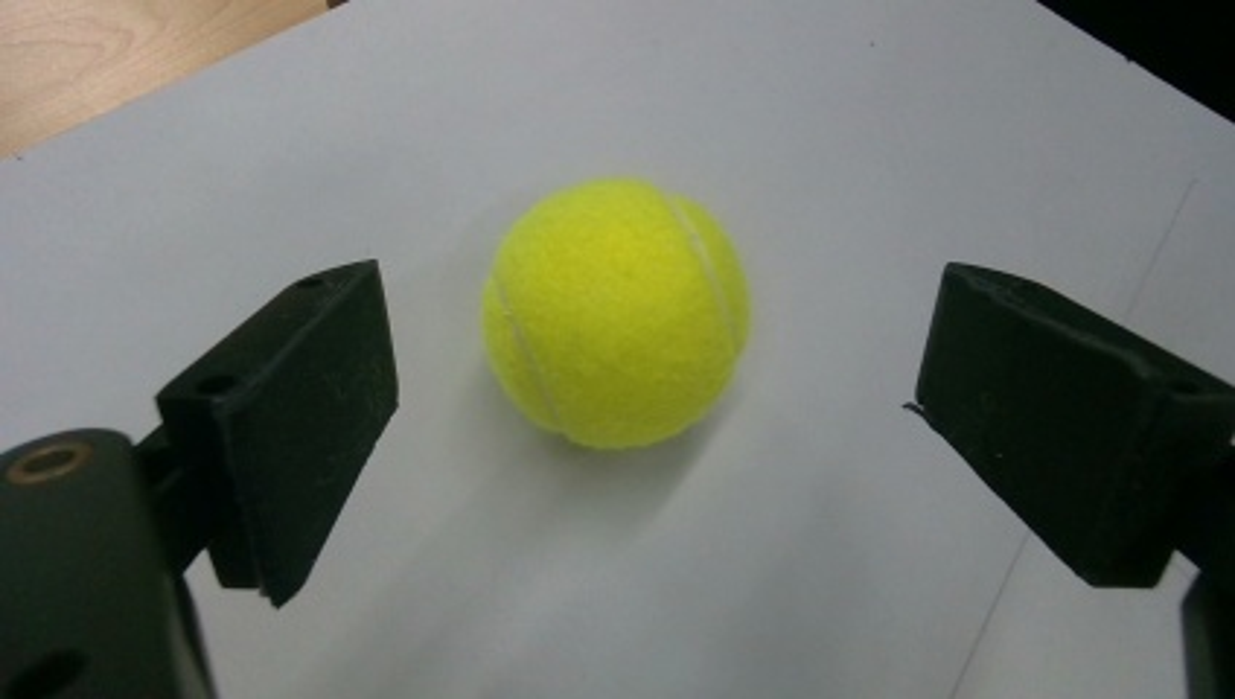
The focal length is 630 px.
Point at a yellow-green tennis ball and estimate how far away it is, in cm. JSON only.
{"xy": [616, 286], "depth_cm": 13.1}
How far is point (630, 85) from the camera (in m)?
0.25
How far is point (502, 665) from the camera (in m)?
0.15
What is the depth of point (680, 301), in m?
0.14
